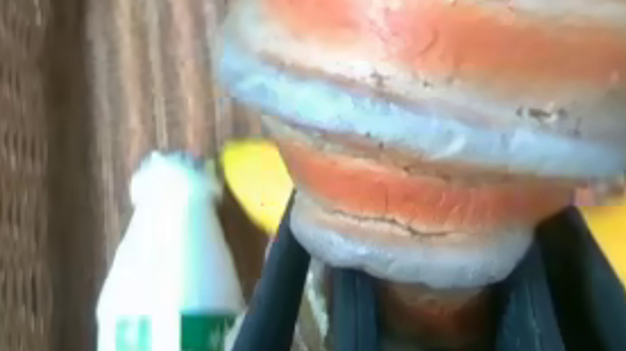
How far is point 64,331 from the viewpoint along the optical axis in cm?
31.2

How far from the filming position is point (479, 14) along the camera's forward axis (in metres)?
0.068

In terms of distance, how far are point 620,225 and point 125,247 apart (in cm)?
16.4

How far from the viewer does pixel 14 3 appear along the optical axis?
33.6 cm

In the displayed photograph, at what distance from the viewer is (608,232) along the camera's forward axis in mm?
216

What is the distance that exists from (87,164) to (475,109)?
0.283 m

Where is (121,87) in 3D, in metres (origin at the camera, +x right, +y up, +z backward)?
(-0.084, 0.039, -0.334)

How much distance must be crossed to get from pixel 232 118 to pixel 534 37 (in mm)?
243

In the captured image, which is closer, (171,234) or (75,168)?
(171,234)

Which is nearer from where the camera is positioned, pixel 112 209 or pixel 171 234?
pixel 171 234

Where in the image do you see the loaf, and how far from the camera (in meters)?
[463,21], 0.069 meters

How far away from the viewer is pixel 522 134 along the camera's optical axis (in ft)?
0.237

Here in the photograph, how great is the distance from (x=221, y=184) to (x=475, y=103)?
0.208 metres

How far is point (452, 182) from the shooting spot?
76 millimetres

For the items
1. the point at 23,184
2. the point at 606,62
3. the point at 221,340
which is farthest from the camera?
the point at 23,184

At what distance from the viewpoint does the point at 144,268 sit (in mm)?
251

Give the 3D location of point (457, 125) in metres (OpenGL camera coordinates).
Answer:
(0.014, 0.005, -0.072)

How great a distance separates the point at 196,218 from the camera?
26.0 centimetres
